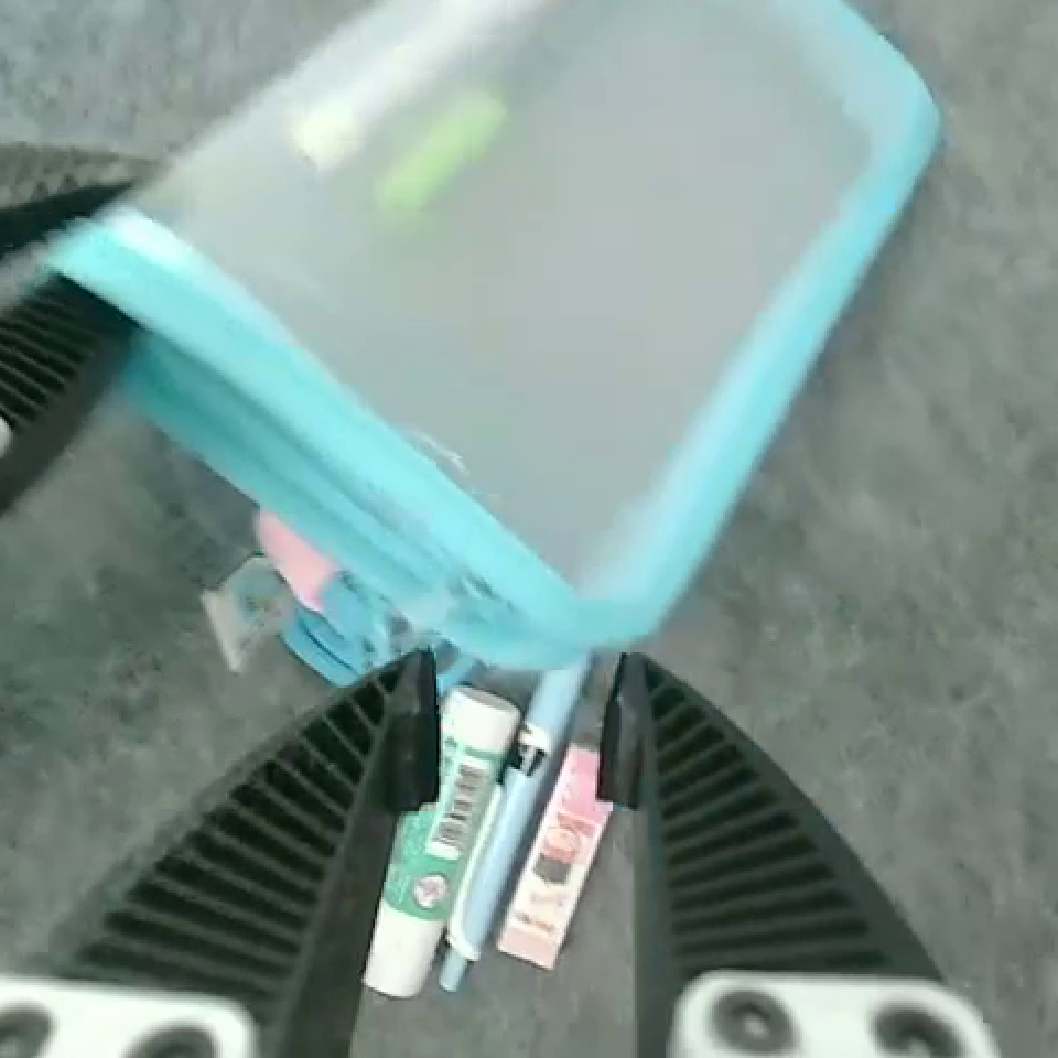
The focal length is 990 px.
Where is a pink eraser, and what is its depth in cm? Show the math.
Position in the image: (558, 858)
Edge pixels: (534, 845), (588, 865)
Apparent span = √((588 - 534)² + (865 - 845)²) = 58 px
Actual span ≈ 1.6 cm
Depth = focal length × actual span / apparent span = 990 × 1.6 / 58 = 27.3 cm
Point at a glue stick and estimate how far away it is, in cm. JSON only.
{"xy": [428, 849], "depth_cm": 26.6}
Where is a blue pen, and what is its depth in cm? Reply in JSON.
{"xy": [505, 836], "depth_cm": 27.1}
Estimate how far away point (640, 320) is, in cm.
22.3
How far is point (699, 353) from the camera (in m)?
0.224
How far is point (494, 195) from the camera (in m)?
0.224
